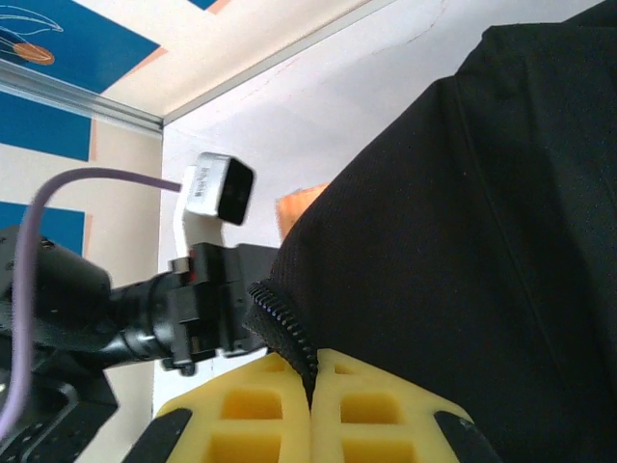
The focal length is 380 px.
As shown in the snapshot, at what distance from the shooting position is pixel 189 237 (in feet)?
0.790

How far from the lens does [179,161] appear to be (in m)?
0.807

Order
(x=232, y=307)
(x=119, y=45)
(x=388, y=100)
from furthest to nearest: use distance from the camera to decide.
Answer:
(x=119, y=45), (x=388, y=100), (x=232, y=307)

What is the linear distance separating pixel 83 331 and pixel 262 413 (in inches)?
8.00

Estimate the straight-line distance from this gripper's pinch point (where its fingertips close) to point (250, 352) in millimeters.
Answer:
138

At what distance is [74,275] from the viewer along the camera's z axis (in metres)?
0.219

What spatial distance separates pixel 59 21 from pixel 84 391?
59.2cm

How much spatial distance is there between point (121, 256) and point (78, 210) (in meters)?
0.129

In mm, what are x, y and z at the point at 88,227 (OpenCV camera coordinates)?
(-455, -9, 784)

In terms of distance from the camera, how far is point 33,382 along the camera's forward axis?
0.227 m

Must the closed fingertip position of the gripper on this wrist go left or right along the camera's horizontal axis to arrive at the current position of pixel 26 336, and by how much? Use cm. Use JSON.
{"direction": "left", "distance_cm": 14.9}

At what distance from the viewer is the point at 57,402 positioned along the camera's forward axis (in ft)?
0.778

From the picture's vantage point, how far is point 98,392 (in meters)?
0.257

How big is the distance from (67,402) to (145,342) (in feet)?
0.199

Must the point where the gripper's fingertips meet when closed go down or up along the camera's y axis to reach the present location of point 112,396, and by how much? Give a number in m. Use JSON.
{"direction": "down", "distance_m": 0.083}

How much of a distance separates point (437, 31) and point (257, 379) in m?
0.497

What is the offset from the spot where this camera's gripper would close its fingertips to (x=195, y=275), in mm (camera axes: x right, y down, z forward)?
(-66, -8, 125)

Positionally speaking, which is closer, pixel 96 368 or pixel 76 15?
pixel 96 368

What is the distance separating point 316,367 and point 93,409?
240 mm

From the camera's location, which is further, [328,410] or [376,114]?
[376,114]

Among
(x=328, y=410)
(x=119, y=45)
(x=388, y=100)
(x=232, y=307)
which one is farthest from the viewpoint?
(x=119, y=45)

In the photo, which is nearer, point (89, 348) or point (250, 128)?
point (89, 348)

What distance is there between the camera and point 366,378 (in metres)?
0.075

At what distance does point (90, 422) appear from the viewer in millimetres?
252

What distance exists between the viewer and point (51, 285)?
0.204 m

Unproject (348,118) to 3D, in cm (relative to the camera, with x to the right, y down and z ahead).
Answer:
(5.8, -15.8, 52.7)

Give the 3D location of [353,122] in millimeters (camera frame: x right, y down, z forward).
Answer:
(64, -149, 521)
